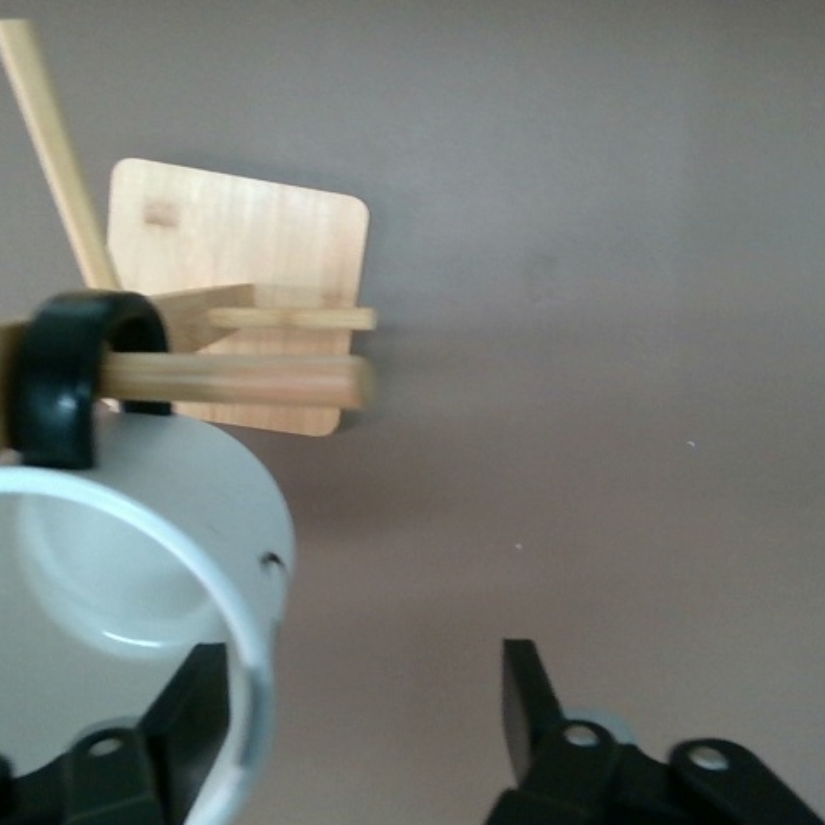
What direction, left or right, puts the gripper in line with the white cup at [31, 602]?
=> Left for the white cup at [31, 602].
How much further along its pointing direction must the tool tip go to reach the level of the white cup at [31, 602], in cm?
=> About 2.9 cm.
